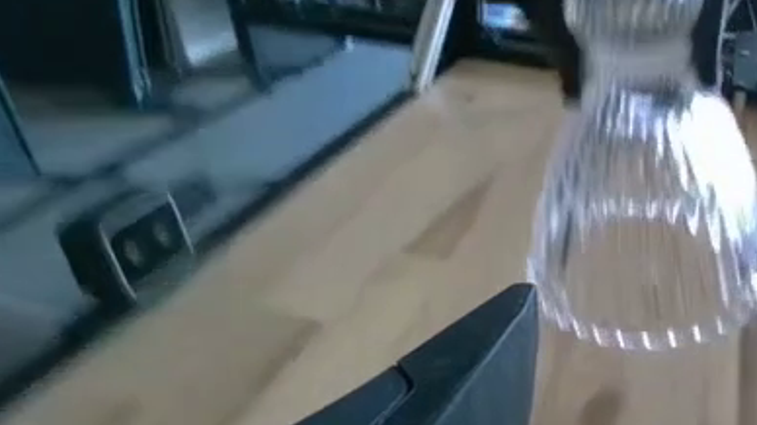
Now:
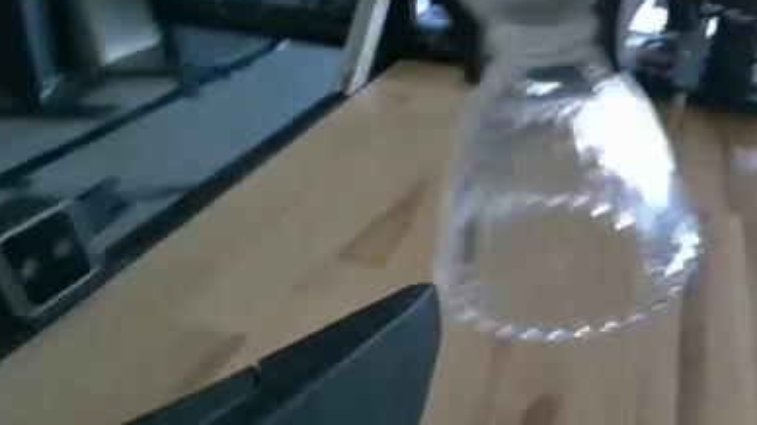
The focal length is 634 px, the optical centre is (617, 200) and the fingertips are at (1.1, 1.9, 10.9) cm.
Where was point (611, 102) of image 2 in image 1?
[703, 120]
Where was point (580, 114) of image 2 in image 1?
[672, 131]
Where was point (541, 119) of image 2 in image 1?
[635, 136]
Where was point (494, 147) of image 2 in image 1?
[591, 160]
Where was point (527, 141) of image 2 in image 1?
[621, 156]
